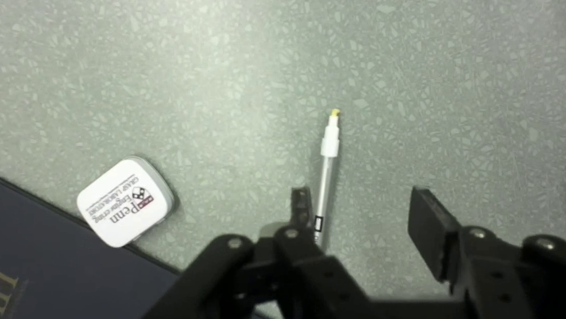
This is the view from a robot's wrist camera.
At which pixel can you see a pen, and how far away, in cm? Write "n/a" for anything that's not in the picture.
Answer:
327,171, 24.7 centimeters
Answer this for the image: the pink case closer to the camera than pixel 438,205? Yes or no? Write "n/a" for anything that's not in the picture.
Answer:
n/a
